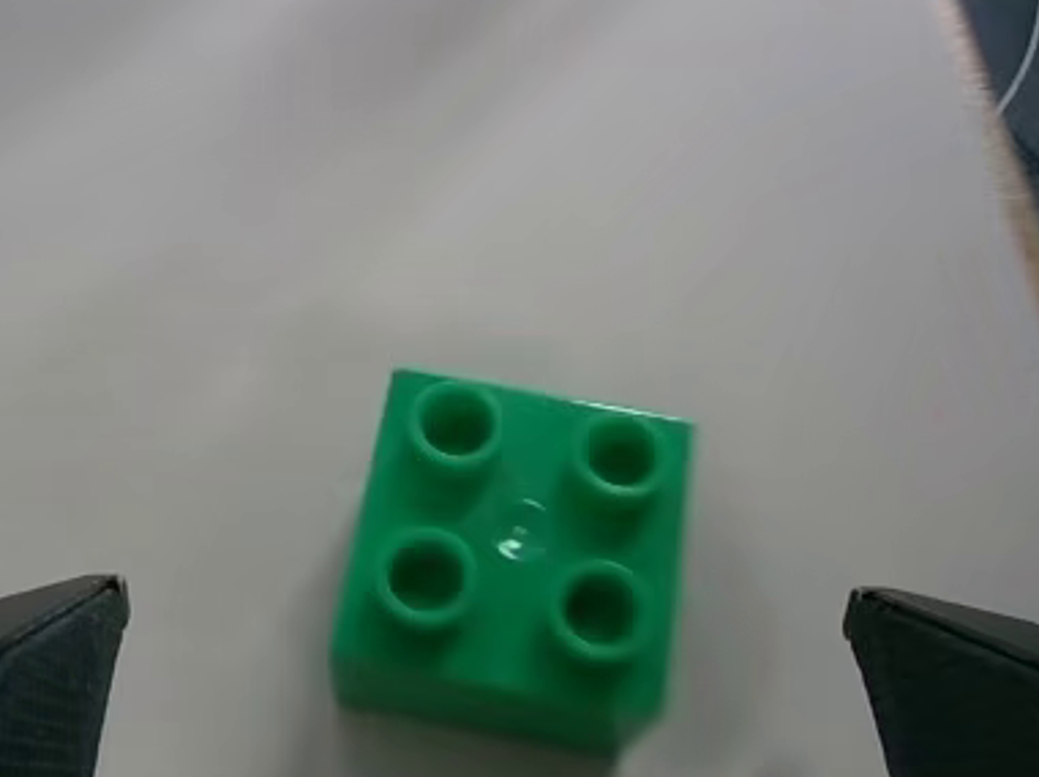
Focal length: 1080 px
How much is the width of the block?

Roughly 32 mm.

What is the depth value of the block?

Roughly 106 mm.

